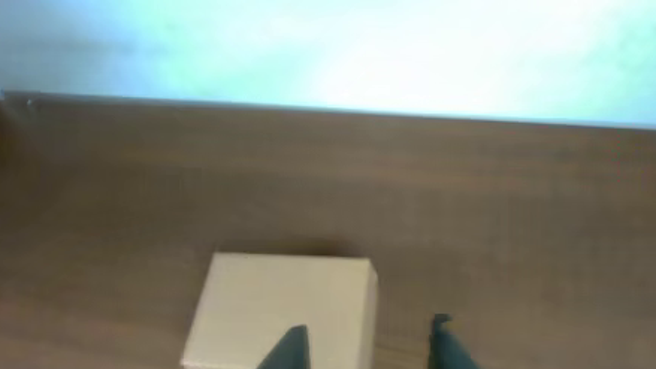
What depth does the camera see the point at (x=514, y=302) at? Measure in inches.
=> 23.9 inches
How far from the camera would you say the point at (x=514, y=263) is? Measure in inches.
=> 25.1 inches
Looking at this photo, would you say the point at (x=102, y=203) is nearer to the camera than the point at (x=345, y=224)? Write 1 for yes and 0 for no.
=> 0
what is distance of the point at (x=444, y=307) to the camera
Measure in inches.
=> 24.6 inches
